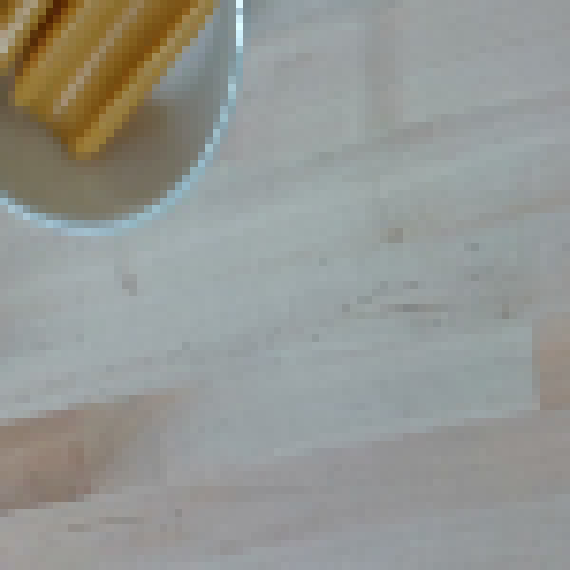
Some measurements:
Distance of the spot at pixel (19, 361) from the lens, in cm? 39 centimeters
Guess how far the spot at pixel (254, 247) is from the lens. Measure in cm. 37 centimeters
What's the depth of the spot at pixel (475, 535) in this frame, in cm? 42 centimeters
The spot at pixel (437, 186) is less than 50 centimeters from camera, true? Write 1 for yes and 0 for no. 1
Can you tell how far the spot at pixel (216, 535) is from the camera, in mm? 427 millimeters
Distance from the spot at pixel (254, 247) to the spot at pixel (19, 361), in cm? 11 centimeters
